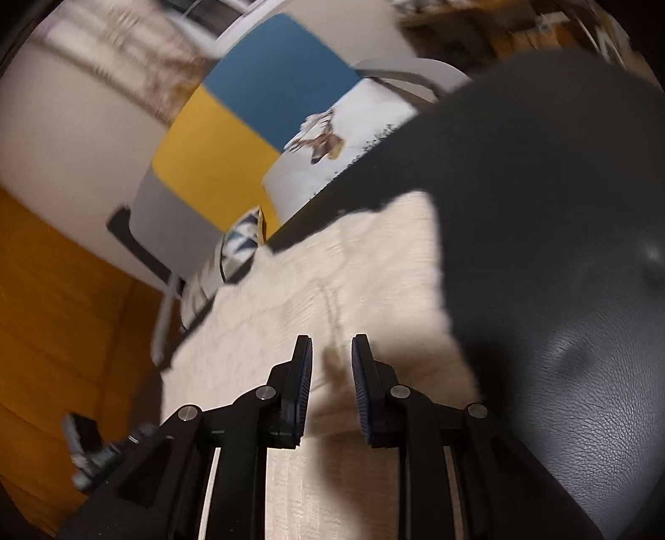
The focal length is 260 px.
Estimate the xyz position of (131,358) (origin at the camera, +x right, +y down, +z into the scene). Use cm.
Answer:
(-115.2, 49.6, 108.4)

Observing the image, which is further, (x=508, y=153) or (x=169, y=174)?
(x=169, y=174)

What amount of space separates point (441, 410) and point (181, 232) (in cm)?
112.9

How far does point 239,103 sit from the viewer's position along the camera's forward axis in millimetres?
695

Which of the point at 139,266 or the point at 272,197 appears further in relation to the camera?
the point at 139,266

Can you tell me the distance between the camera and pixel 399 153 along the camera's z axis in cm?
26.6

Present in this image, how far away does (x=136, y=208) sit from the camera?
90.5cm

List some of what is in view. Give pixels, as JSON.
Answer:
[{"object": "black seat", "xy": [563, 249]}, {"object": "orange wooden floor", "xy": [53, 333]}]

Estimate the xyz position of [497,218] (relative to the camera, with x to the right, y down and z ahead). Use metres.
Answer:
(0.114, -0.036, 0.150)

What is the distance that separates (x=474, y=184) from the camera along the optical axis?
17.6cm

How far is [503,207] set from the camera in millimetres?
150

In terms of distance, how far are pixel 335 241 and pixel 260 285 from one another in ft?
0.375

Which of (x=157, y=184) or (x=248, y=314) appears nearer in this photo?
(x=248, y=314)

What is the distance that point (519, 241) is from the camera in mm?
131

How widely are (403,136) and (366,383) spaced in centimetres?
29.1

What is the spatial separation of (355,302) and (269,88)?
822 mm

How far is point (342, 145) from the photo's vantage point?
591 millimetres

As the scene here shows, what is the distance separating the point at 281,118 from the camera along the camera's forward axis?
73.4cm
